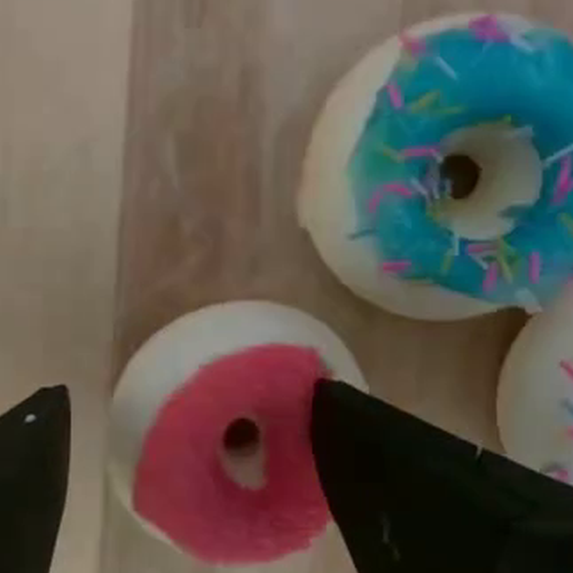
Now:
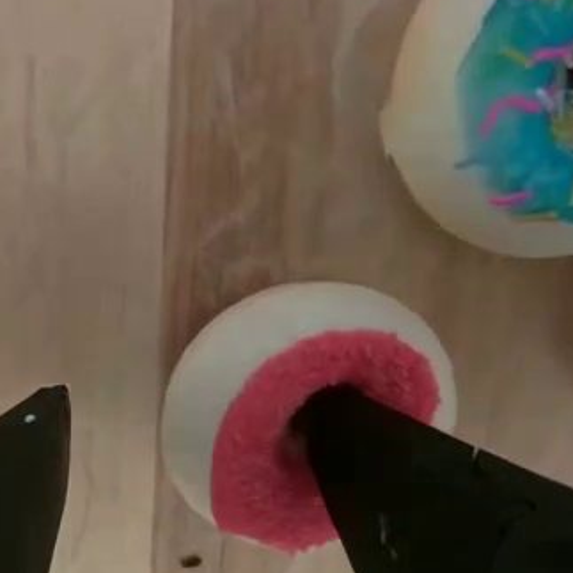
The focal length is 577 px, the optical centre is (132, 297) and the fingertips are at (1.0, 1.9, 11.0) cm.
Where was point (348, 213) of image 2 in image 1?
[276, 275]
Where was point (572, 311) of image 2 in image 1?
[466, 371]
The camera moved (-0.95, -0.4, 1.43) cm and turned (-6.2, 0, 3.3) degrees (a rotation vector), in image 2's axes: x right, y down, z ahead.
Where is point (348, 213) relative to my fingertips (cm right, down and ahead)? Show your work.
In image 1: (276, 275)
Lens distortion: small
With the camera's turn undone = (276, 275) rotated by (6.2, 0, -3.3) degrees = (274, 204)
Parallax in x = 274 − 348 = -74 px
Pixels from centre = 274 − 132 = 142 px
Depth = (focal length × move right − pixels from centre × move ahead) ÷ parallax = (577 × (-0.95) − 142 × 1.43) ÷ (-74) = (-548.15 − 203.06) ÷ (-74) = -751.21 ÷ (-74) = 10.2 cm
Right of the camera = (x − centre x) × depth ÷ focal length = (348 − 132) × 10.2 ÷ 577 = 3.8 cm
Down from the camera = (y − centre y) × depth ÷ focal length = (213 − 297) × 10.2 ÷ 577 = -1.5 cm
From the fingertips = (right, down, depth) − fingertips = (3.8, -1.5, 10.2) − (1.0, 1.9, 11.0) = (2.8, -3.4, -0.8) cm
Is that point where the fingertips would close? no
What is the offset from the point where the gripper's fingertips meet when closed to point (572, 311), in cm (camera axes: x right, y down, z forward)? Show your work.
In image 1: (466, 371)
Lens distortion: small
With the camera's turn undone = (466, 371) rotated by (6.2, 0, -3.3) degrees = (466, 289)
Parallax in x = 466 − 572 = -106 px
Pixels from centre = 466 − 132 = 334 px
Depth = (focal length × move right − pixels from centre × move ahead) ÷ parallax = (577 × (-0.95) − 334 × 1.43) ÷ (-106) = (-548.15 − 477.62) ÷ (-106) = -1025.77 ÷ (-106) = 9.7 cm
Right of the camera = (x − centre x) × depth ÷ focal length = (572 − 132) × 9.7 ÷ 577 = 7.4 cm
Down from the camera = (y − centre y) × depth ÷ focal length = (311 − 297) × 9.7 ÷ 577 = 0.2 cm
From the fingertips = (right, down, depth) − fingertips = (7.4, 0.2, 9.7) − (1.0, 1.9, 11.0) = (6.4, -1.7, -1.3) cm
Is that point where the fingertips would close? no
